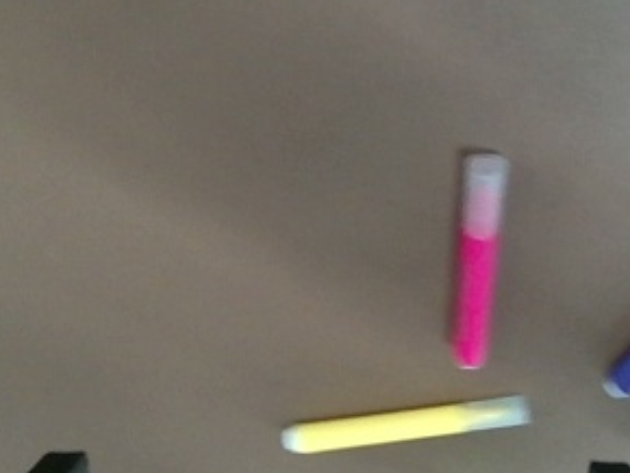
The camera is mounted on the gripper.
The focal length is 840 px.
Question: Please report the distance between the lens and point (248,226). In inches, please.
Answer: roughly 14.1 inches

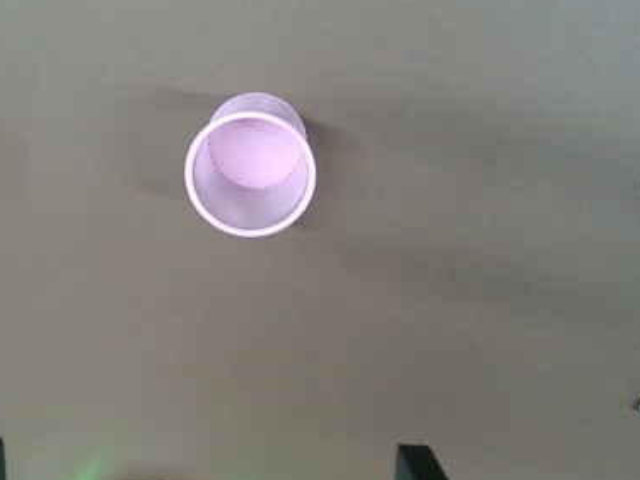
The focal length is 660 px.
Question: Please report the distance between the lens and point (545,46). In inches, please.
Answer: roughly 20.6 inches

